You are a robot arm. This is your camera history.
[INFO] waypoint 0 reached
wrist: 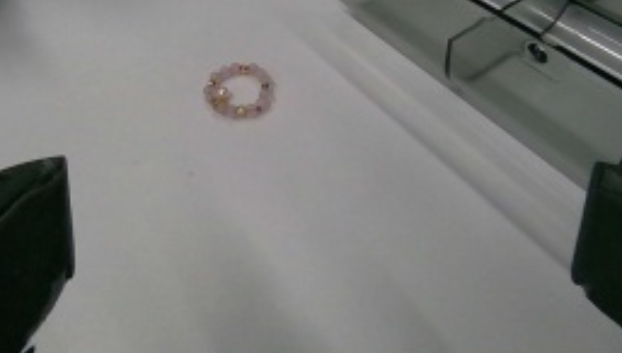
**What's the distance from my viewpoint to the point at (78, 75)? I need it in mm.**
approx. 216 millimeters

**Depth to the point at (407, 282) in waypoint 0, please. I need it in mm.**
approx. 150 millimeters

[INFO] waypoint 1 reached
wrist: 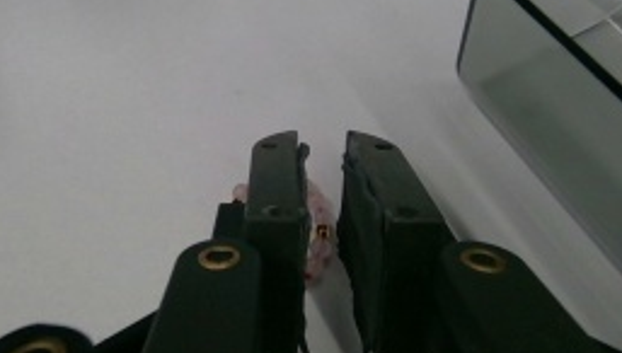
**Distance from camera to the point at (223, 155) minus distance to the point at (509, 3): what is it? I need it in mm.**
approx. 41 millimeters

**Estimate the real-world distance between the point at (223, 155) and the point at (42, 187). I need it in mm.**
approx. 50 millimeters

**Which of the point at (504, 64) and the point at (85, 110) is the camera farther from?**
the point at (85, 110)

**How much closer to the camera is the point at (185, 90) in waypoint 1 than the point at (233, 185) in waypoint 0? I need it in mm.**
28 millimeters

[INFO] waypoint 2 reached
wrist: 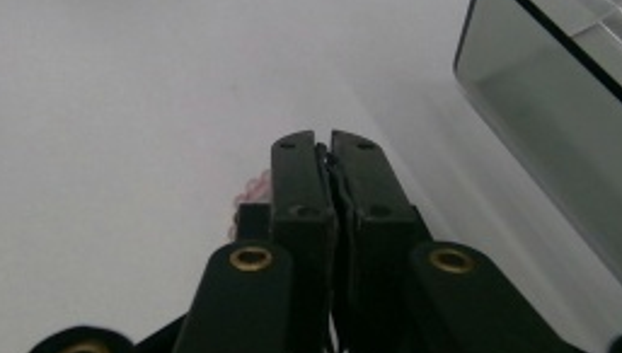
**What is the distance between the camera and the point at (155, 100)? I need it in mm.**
approx. 143 millimeters

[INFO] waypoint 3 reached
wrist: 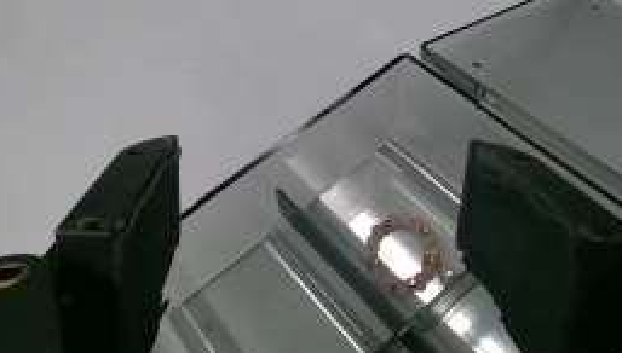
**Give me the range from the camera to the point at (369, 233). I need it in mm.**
approx. 192 millimeters

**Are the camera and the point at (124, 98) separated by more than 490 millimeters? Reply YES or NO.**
NO

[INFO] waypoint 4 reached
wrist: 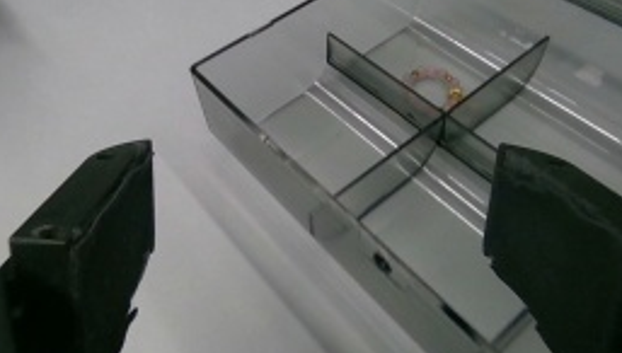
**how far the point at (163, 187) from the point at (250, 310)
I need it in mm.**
approx. 61 millimeters

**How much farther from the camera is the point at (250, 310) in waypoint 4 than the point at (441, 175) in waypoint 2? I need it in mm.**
43 millimeters

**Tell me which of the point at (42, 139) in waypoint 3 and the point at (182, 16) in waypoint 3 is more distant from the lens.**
the point at (182, 16) in waypoint 3

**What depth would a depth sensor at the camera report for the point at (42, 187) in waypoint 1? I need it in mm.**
approx. 137 millimeters

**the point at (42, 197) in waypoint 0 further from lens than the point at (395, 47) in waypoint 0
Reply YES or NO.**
NO

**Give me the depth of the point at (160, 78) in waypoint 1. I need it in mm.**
approx. 149 millimeters

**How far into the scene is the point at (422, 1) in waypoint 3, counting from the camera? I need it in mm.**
approx. 256 millimeters

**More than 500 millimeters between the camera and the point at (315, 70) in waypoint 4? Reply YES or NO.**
NO

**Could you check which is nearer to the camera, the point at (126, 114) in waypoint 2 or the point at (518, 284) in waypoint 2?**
the point at (518, 284) in waypoint 2

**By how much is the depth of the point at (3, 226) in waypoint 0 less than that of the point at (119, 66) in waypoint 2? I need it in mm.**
84 millimeters

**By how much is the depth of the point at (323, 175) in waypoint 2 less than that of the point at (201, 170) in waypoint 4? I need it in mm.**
115 millimeters

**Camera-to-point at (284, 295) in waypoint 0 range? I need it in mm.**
approx. 151 millimeters

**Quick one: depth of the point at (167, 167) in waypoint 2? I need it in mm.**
approx. 134 millimeters

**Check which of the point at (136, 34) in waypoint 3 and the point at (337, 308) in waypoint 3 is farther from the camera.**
the point at (136, 34) in waypoint 3

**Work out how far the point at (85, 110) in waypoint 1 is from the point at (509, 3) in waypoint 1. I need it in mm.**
approx. 113 millimeters

